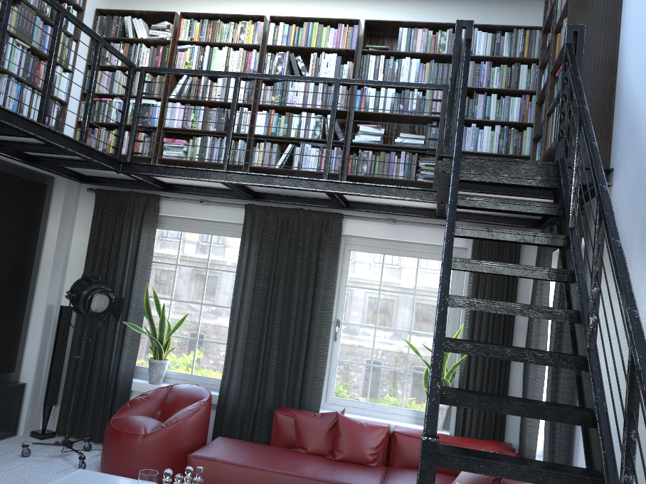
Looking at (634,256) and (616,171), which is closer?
(634,256)

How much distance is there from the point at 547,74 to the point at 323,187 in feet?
6.10

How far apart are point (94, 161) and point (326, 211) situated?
2.08 meters

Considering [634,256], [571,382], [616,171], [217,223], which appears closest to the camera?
[634,256]

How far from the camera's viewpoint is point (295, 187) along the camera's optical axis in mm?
4930

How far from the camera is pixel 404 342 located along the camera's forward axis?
226 inches

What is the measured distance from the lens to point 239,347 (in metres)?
5.74

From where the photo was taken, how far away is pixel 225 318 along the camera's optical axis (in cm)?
606

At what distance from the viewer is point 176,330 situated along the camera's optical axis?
20.1 ft

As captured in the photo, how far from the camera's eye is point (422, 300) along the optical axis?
575 centimetres

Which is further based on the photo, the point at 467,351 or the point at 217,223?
the point at 217,223

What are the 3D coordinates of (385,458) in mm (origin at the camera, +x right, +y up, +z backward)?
(513, -1767, -5204)

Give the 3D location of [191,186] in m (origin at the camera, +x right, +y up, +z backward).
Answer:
(-1.27, 0.54, -6.05)

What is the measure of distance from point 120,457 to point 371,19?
4.25m

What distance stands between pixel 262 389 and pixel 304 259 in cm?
123

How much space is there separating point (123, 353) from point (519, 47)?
14.9ft

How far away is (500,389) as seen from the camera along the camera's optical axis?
17.4 feet

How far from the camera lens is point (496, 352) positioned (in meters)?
2.46

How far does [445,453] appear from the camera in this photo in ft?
6.88

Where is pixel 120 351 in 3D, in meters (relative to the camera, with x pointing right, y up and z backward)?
(-1.90, -1.02, -5.95)

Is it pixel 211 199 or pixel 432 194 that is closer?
pixel 432 194

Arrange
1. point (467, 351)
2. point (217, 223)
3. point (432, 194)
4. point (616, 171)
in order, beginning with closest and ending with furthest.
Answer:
1. point (467, 351)
2. point (616, 171)
3. point (432, 194)
4. point (217, 223)

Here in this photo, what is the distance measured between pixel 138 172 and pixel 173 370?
2025 millimetres
